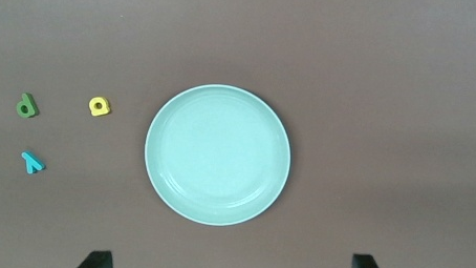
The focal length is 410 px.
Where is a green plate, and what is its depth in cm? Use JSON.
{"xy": [216, 155], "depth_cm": 57.2}
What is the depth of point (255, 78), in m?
0.556
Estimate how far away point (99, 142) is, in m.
0.581
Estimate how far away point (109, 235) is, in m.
0.607
